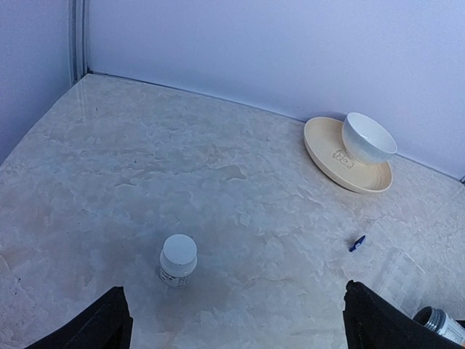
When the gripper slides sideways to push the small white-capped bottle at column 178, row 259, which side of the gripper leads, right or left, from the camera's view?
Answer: left
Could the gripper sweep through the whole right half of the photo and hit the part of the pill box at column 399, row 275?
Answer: yes
